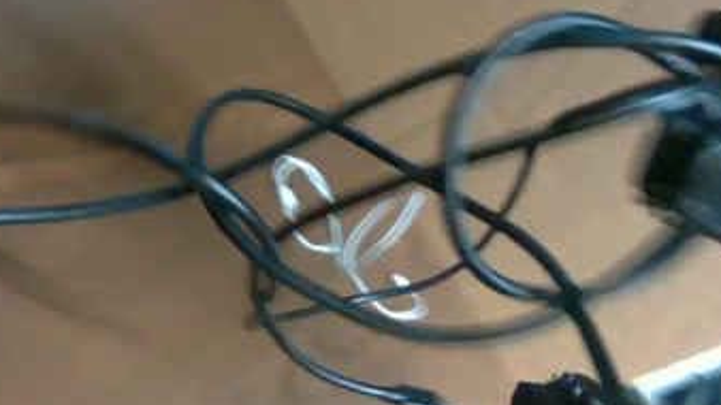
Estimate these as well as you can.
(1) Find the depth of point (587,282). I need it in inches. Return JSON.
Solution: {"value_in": 34.7}
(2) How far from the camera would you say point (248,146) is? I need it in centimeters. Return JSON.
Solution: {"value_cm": 64.7}
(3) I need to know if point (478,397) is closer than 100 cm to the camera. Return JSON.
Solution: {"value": true}
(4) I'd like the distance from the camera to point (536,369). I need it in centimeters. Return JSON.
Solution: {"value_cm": 95.9}
